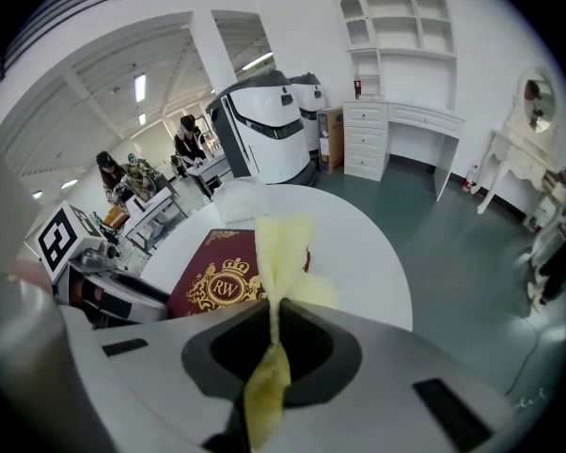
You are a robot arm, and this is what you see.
the depth at the spot at (192, 204)? Roughly is fine.
2.3 metres.
What's the distance to the spot at (381, 175) from the camera position? Roughly is fine.
1.2 metres.
How far away does the spot at (196, 182) sit from the point where this was shot? Roughly is fine.
1.7 metres.
Estimate the camera's range to the spot at (198, 196). Roughly is fine.
2.4 metres.
Tell me which of the spot at (202, 273) and the spot at (309, 228) is more distant from the lens.
The spot at (202, 273).
